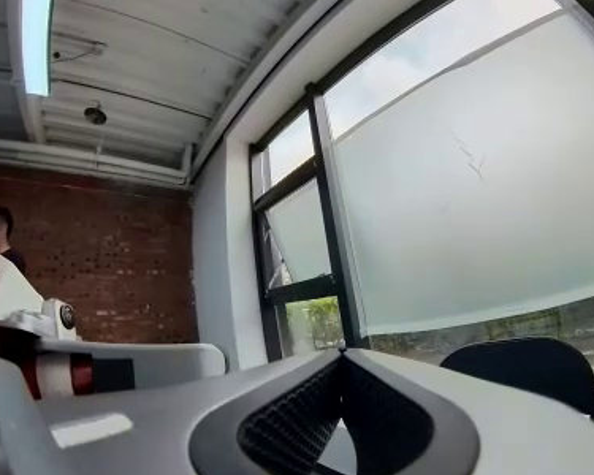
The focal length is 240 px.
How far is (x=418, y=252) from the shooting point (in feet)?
3.39

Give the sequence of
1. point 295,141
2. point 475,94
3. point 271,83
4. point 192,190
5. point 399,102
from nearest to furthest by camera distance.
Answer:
point 475,94, point 399,102, point 271,83, point 295,141, point 192,190

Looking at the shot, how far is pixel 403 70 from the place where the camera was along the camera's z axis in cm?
113.2

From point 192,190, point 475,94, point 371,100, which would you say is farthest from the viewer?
point 192,190

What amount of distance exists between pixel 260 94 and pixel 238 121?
38.5 cm

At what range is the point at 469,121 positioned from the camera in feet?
2.75

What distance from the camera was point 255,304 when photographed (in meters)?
1.96

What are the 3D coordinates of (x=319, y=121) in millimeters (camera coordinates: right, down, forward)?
(133, -811, 1575)

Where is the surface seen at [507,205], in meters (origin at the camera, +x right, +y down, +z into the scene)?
(0.820, -0.132, 0.715)

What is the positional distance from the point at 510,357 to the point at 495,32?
4.646ft

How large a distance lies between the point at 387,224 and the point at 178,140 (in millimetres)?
2573

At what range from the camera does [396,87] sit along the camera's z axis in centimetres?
116.7

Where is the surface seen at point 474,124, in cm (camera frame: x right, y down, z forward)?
(76.8, -51.9, 82.3)

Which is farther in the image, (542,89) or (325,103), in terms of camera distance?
(325,103)

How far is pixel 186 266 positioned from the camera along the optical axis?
278.5 centimetres

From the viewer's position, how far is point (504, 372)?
0.40m

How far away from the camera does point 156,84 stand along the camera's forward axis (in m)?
1.84

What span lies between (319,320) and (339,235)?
67.3cm

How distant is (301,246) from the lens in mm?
1788

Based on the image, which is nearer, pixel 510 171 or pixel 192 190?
pixel 510 171

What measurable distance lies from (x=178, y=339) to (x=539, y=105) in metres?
3.39

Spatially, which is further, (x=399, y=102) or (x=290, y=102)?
(x=290, y=102)

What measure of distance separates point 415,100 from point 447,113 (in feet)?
0.71
